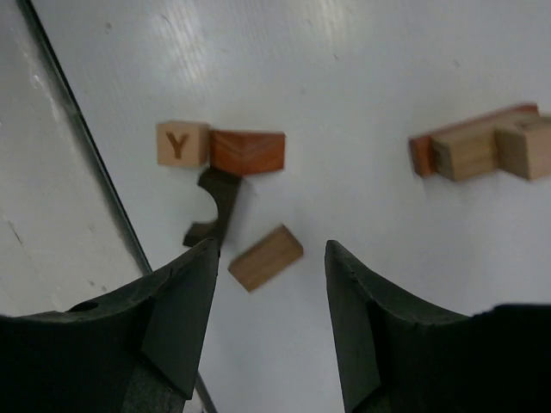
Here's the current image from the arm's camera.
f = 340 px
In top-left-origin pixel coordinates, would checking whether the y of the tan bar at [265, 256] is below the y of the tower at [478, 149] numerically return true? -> No.
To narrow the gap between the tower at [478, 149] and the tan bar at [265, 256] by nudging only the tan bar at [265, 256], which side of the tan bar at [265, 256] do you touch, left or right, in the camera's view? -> Left.
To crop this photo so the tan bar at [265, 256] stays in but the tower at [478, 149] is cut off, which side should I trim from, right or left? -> Right.
